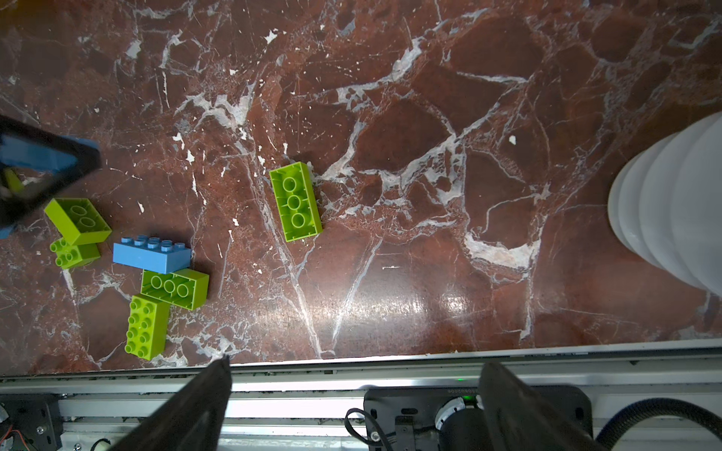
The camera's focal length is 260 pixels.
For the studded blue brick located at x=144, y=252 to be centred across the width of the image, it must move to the right.
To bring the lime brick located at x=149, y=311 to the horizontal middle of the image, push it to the right.
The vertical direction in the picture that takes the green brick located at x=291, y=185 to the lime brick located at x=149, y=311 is down.
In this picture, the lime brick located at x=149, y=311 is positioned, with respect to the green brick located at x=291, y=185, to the left.
